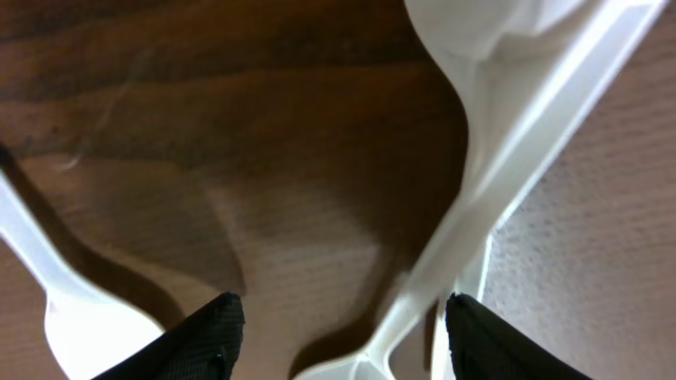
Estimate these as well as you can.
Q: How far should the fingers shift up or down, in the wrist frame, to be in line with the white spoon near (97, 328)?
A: 0.006 m down
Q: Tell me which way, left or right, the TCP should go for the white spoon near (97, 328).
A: left
